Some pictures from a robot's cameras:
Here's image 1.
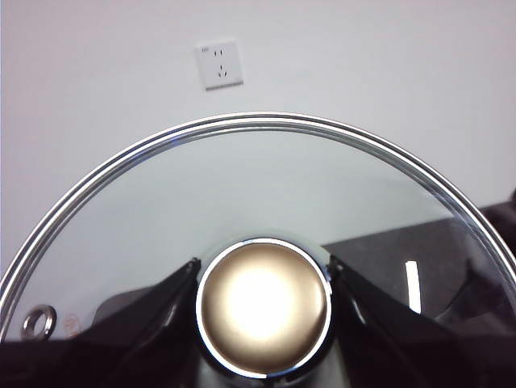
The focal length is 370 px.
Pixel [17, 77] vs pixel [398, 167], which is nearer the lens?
Pixel [398, 167].
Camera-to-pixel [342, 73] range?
Roughly 75.9 cm.
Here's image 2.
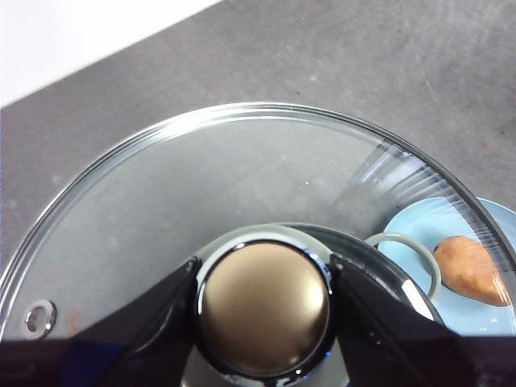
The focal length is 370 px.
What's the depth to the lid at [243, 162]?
Roughly 50.7 cm.
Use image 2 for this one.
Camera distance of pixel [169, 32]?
Roughly 69.0 cm.
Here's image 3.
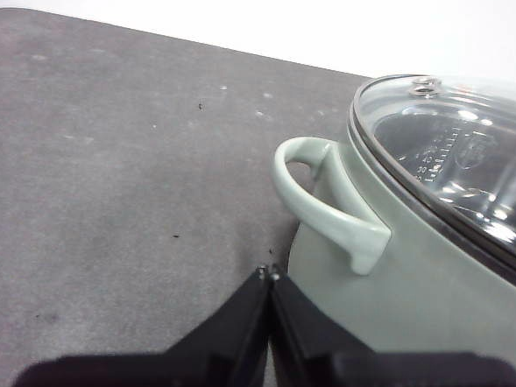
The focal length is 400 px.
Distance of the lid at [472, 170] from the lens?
Roughly 29.8 cm.
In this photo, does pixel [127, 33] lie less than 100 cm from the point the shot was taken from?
Yes.
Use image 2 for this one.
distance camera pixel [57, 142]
Roughly 57.1 cm.
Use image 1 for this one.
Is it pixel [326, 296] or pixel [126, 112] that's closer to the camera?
Pixel [326, 296].
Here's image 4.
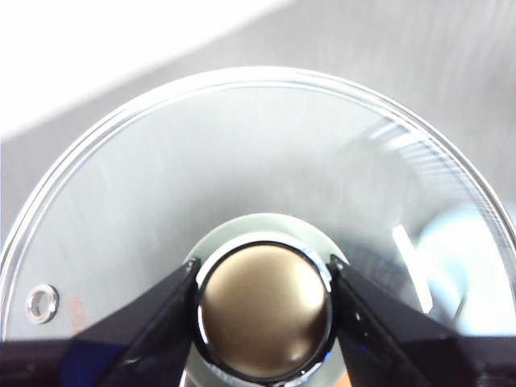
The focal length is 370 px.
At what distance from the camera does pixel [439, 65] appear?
Roughly 60.8 cm.
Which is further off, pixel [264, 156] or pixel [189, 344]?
Pixel [264, 156].
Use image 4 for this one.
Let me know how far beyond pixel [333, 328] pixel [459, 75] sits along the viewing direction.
Roughly 47.9 cm.
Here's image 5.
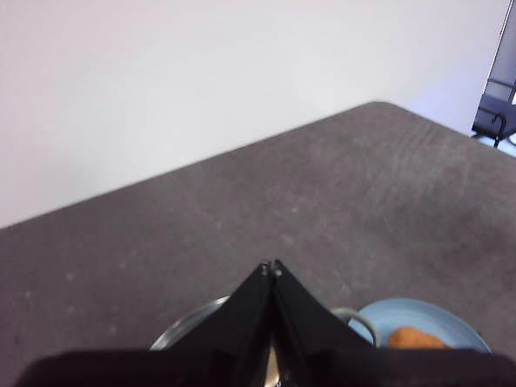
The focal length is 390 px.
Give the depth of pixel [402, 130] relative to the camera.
Roughly 105.2 cm.
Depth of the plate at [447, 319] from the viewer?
Roughly 56.2 cm.
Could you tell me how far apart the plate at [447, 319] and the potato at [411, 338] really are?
Roughly 10.1 cm.
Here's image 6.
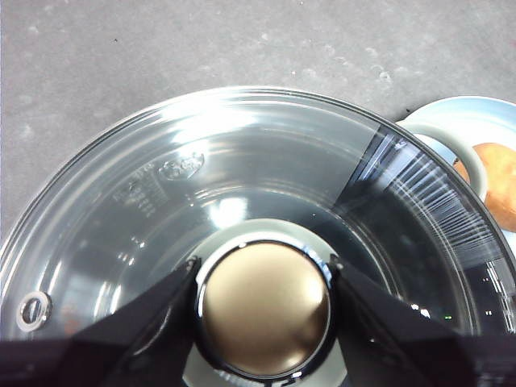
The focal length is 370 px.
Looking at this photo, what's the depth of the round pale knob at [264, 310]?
Roughly 10.3 cm.
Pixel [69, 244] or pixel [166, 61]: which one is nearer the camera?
Pixel [69, 244].
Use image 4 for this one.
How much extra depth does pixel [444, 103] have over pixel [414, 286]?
Roughly 18.7 cm.
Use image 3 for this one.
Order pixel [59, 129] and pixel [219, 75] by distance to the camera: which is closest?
Pixel [59, 129].
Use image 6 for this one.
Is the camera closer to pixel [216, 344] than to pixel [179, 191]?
Yes.
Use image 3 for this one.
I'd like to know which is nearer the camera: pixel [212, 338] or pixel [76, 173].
Pixel [212, 338].
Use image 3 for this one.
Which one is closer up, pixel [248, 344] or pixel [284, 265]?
Pixel [248, 344].
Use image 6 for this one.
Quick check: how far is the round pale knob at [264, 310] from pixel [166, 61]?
Roughly 34.1 cm.
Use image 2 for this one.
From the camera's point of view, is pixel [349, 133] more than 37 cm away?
No.
